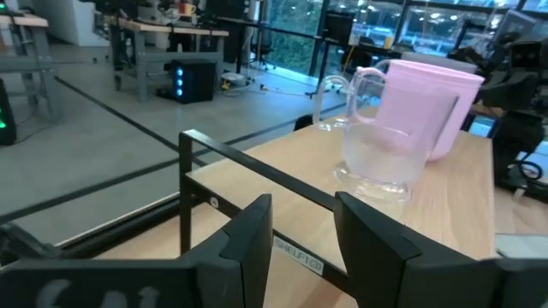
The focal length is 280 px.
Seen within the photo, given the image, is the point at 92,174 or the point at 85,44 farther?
the point at 85,44

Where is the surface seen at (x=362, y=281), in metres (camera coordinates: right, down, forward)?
(0.025, 0.036, 0.080)

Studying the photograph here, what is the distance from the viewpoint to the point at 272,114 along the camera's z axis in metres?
3.545

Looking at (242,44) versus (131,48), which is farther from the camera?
(242,44)

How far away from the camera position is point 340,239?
9.8cm

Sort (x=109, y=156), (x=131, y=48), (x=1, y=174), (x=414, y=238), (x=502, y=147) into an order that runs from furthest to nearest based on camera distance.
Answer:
(x=131, y=48), (x=109, y=156), (x=1, y=174), (x=502, y=147), (x=414, y=238)

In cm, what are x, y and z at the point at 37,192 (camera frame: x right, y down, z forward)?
(-139.2, 21.0, 159.5)

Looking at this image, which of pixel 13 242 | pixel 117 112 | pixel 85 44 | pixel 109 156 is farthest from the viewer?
pixel 85 44

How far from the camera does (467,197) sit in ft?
0.762

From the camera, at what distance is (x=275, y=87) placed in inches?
188.57

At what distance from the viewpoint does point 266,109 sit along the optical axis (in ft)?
12.094

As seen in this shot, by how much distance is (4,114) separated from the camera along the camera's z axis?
2044mm

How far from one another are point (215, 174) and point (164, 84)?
3.933 m

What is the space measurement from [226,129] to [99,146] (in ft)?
3.744

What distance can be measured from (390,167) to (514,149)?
55.4cm

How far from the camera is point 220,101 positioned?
12.080 feet

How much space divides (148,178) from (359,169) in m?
1.908

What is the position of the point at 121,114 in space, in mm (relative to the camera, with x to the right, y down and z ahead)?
(-1591, -437, 2822)

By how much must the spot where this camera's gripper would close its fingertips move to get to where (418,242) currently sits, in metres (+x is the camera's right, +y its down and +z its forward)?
(0.024, 0.001, -0.044)

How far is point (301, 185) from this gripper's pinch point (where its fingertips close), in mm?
39

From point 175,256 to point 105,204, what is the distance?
155.2cm

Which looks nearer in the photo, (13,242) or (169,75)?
(13,242)

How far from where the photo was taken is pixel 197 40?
13.344 ft

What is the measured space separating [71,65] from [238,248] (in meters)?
5.354

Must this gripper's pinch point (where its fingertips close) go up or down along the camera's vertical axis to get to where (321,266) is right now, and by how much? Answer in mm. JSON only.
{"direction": "down", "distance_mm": 40}

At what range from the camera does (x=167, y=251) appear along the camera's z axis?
0.314 m

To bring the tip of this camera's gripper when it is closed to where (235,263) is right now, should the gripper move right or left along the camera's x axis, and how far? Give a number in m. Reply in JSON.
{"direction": "left", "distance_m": 0.018}
